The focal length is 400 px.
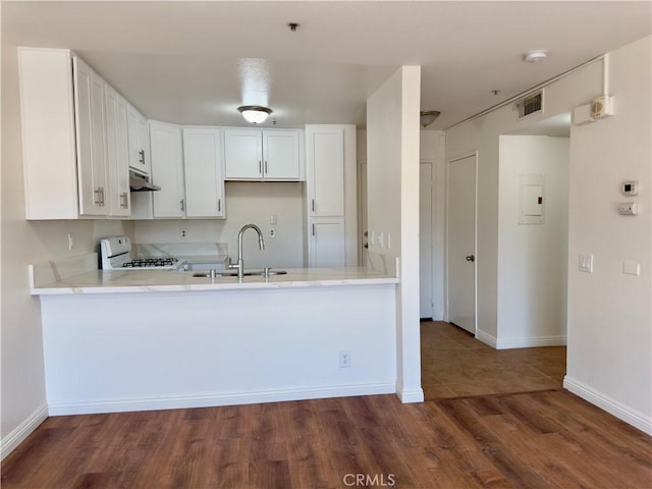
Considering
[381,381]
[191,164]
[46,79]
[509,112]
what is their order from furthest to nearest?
1. [191,164]
2. [509,112]
3. [381,381]
4. [46,79]

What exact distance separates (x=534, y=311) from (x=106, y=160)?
4.17 metres

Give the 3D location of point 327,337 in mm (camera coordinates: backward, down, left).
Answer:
(-2994, 694, -11)

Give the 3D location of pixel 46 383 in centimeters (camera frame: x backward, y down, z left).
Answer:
(-271, 94, 188)

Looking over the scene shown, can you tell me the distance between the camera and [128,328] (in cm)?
277

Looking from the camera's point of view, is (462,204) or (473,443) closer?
(473,443)

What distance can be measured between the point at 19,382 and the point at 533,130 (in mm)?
4436

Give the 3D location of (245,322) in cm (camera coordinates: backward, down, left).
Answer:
(-289, 56, 58)

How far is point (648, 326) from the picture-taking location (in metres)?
2.42

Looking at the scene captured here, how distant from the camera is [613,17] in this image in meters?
2.12

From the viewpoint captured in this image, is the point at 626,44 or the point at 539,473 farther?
the point at 626,44

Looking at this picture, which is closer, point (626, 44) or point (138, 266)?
point (626, 44)

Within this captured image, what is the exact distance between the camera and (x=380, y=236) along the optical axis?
332 cm

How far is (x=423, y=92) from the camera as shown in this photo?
133 inches

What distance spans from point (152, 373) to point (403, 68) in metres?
2.73

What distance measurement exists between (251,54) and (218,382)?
7.29 feet

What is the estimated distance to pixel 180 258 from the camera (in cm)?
475

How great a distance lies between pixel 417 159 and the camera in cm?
283

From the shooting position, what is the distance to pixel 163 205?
14.5ft

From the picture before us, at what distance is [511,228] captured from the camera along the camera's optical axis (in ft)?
13.3

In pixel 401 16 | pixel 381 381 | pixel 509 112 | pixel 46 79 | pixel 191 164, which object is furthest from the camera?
pixel 191 164

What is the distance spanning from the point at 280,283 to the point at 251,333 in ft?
1.50

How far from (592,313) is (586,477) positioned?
1.20 m
